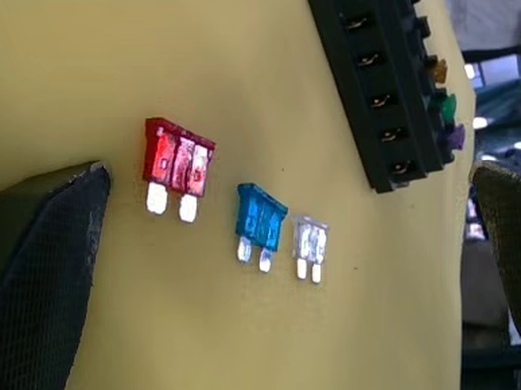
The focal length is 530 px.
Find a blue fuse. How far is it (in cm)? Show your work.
Position in the image: (260, 211)
Edge pixels: (259, 269), (262, 190)
Span in the image = sqrt((262 - 259)**2 + (269 - 190)**2) = 79 px
Real span ~ 2.0 cm
Depth = focal length * real span / span in the image = 530 * 2.0 / 79 = 13.4 cm
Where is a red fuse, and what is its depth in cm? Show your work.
Position in the image: (179, 152)
Edge pixels: (161, 212), (182, 127)
Span in the image = sqrt((182 - 161)**2 + (212 - 127)**2) = 88 px
Real span ~ 1.7 cm
Depth = focal length * real span / span in the image = 530 * 1.7 / 88 = 10.2 cm
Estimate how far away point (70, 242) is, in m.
0.076
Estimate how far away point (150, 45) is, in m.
0.113
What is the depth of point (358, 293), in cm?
18.1
